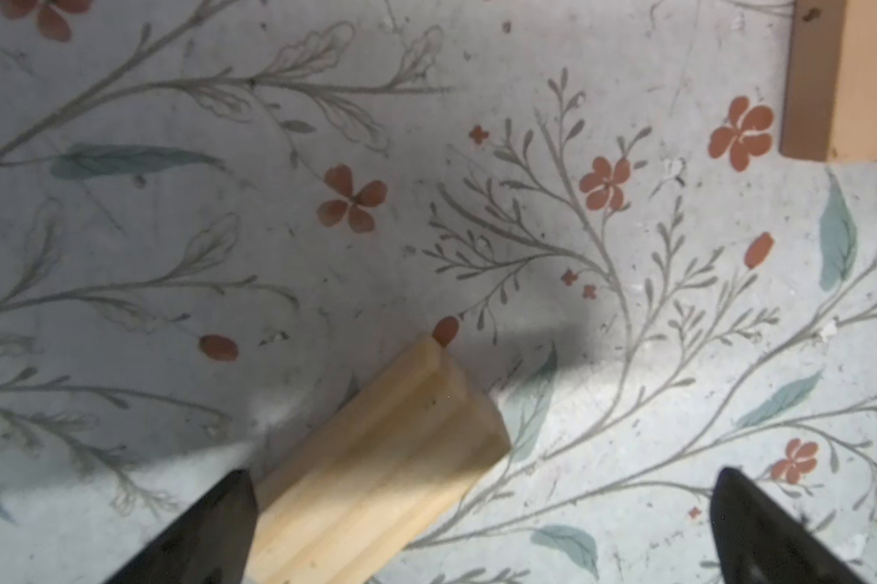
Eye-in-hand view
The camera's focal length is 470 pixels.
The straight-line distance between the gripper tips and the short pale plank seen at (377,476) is 0.02 m.
